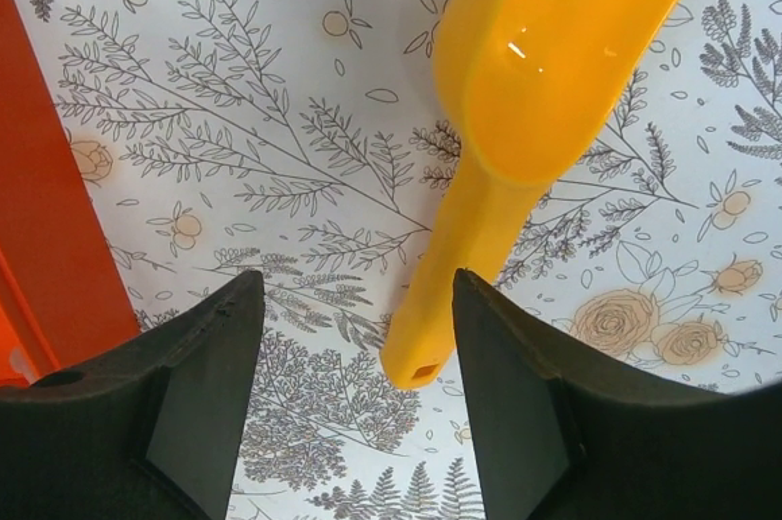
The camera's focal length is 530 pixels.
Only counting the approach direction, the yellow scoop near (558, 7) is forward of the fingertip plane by 59mm.
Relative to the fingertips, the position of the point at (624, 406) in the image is lower.
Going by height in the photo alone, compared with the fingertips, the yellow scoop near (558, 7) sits higher.
